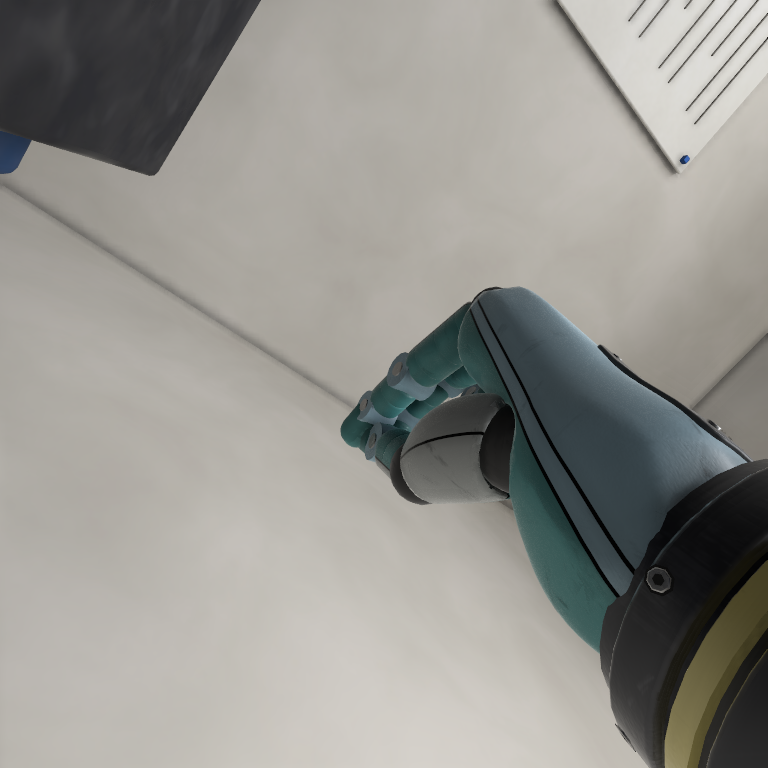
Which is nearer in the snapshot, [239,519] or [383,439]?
[383,439]

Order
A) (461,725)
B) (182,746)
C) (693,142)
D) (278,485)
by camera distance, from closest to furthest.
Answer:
1. (182,746)
2. (461,725)
3. (278,485)
4. (693,142)

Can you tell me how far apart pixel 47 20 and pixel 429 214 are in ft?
3.981

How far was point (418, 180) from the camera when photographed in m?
1.232

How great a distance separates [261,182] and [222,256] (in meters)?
0.240

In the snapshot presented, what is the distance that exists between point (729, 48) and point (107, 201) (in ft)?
6.174

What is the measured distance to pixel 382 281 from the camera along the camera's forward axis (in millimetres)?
1323

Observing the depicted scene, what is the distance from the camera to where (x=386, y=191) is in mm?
1227

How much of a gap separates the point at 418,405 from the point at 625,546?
129 mm

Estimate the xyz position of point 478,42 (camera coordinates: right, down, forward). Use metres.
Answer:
(0.263, -0.950, 1.132)

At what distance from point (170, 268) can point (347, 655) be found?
1118 millimetres

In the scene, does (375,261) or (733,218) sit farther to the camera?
(733,218)

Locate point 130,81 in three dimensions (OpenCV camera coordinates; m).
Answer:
(-0.144, -0.172, 0.232)

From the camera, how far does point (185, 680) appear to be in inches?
15.19

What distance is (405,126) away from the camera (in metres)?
1.173

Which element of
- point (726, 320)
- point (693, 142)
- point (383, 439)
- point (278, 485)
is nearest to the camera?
point (383, 439)

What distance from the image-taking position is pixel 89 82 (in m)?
0.201

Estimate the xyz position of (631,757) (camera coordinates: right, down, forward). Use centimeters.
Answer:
(47.8, 72.2, 78.6)

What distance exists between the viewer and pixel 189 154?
3.614 feet

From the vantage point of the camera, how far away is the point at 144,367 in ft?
2.575

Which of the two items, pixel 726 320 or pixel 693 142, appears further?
pixel 726 320

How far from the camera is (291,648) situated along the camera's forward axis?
0.490m

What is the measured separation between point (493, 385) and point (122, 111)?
0.282 meters
